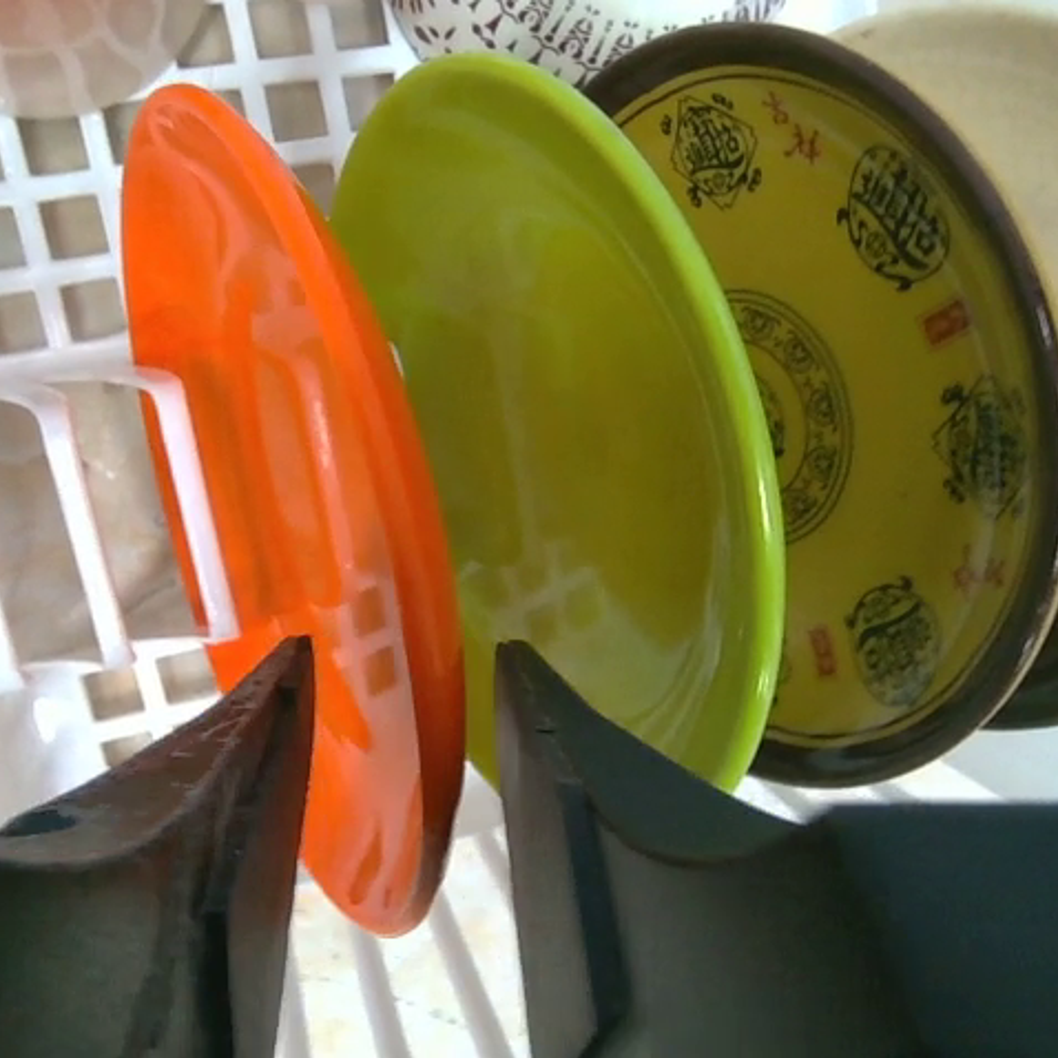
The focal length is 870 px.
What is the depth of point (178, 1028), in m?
0.07
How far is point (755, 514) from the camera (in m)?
0.11
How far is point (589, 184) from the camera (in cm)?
12.3
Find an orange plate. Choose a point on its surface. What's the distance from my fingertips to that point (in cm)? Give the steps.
Where the fingertips would meet: pixel (407, 656), depth ~ 14.9 cm
Orange plate: pixel (244, 297), depth ~ 14.9 cm
Ahead = object depth - fingertip depth = 14.9 - 14.9 = 0.0 cm
Right of the fingertips ~ -2.8 cm
Down from the fingertips ~ -6.2 cm
Total distance = sqrt(ahead**2 + right**2 + down**2) = sqrt(0.0**2 + (-2.8)**2 + (-6.2)**2) = 6.8 cm
